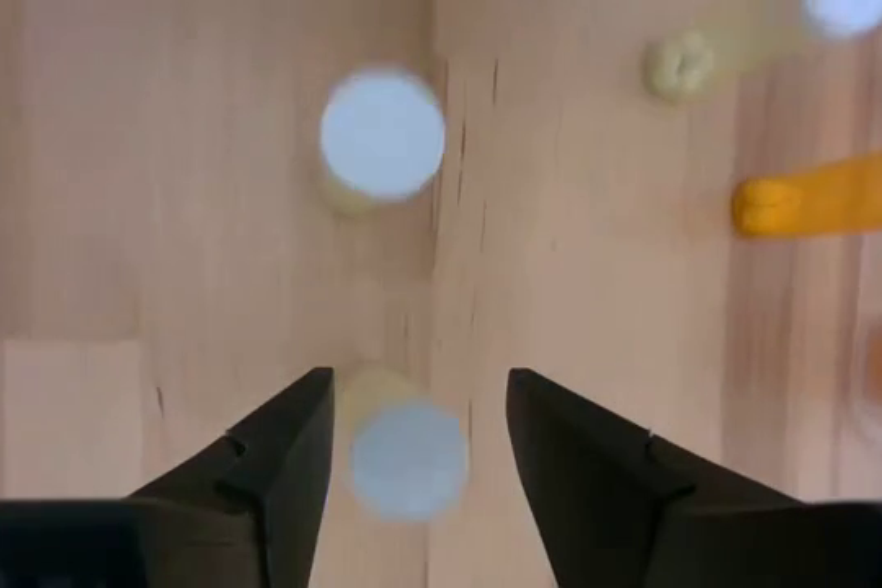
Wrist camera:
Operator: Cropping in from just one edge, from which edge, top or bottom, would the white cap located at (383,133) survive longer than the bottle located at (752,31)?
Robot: top
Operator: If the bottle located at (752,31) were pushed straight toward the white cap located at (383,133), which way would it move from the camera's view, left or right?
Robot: left
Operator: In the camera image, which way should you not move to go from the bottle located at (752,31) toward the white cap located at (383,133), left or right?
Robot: right
